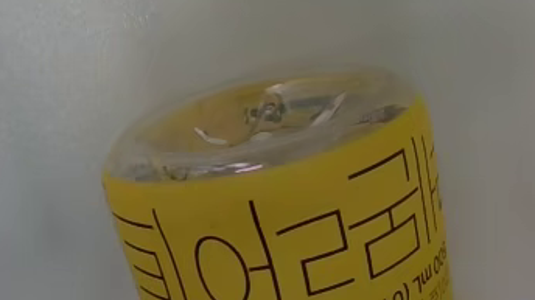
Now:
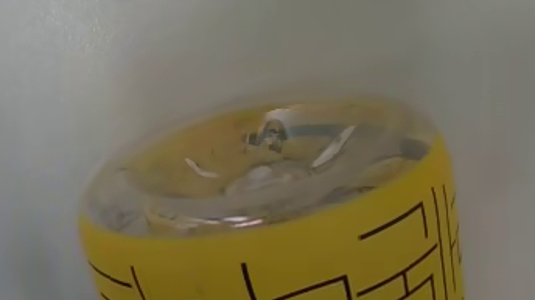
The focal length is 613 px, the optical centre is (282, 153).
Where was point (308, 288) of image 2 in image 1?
[306, 221]
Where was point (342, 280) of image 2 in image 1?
[336, 214]
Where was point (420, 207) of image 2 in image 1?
[402, 153]
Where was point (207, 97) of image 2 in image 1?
[211, 76]
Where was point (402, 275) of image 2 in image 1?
[387, 212]
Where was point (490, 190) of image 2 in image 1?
[473, 159]
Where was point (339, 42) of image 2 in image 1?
[330, 24]
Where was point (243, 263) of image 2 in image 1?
[250, 200]
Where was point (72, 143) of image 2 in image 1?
[89, 122]
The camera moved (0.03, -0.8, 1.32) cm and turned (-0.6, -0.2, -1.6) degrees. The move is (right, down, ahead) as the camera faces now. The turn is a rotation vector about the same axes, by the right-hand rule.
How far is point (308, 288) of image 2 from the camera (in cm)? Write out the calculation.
Match in image 1: (306, 221)
Lens distortion: small
Without the rotation = (306, 221) rotated by (0.6, 0.2, 1.6) degrees = (306, 215)
Shift in y = 215 - 288 = -73 px
Pixels from centre = 215 - 153 = 62 px
Depth = (focal length * move down - pixels from centre * move ahead) / shift = (613 * (-0.8) - 62 * 1.32) / (-73) = (-490.4 - 81.84) / (-73) = -572.24 / (-73) = 7.8 cm
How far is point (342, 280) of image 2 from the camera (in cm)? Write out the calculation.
Match in image 1: (336, 214)
Lens distortion: small
Without the rotation = (336, 214) rotated by (0.6, 0.2, 1.6) degrees = (336, 209)
Shift in y = 209 - 280 = -71 px
Pixels from centre = 209 - 153 = 56 px
Depth = (focal length * move down - pixels from centre * move ahead) / shift = (613 * (-0.8) - 56 * 1.32) / (-71) = (-490.4 - 73.92) / (-71) = -564.32 / (-71) = 7.9 cm
